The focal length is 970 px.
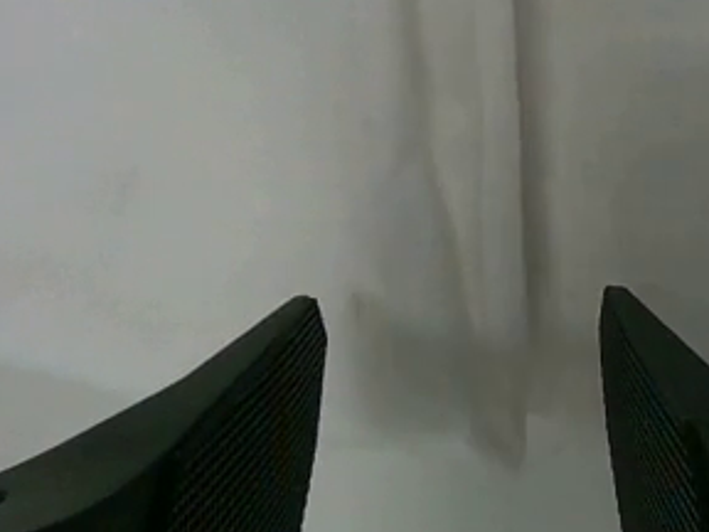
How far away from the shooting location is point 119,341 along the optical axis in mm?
244

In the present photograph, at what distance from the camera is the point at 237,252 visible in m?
0.21

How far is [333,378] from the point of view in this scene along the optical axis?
0.658 ft

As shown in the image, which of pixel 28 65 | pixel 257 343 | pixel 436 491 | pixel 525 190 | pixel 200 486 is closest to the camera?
pixel 200 486

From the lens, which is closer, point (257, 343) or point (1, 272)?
point (257, 343)

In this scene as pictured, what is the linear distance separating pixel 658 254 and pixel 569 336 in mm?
23

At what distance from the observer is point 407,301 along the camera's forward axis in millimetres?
183

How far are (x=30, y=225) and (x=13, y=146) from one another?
0.79 inches

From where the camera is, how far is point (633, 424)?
11.3 cm

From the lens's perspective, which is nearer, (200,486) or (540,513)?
(200,486)

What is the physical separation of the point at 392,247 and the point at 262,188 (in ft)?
0.11

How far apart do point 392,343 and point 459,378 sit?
0.02m

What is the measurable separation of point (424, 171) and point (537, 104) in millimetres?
27

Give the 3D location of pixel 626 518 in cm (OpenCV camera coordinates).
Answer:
(3.4, 3.2, 12.1)

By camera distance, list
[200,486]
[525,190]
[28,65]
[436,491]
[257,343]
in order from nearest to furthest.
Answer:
[200,486]
[257,343]
[525,190]
[436,491]
[28,65]

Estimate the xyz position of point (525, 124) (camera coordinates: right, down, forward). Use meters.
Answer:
(0.028, -0.023, 0.157)

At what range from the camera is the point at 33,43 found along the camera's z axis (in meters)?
0.24

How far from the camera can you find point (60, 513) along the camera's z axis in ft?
0.25

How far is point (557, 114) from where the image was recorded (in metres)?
0.15

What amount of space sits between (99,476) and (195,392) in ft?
0.08

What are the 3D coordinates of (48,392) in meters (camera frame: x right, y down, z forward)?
(-0.079, 0.033, 0.270)

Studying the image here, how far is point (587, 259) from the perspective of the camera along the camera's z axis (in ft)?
0.51

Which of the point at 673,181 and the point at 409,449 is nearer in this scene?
the point at 673,181
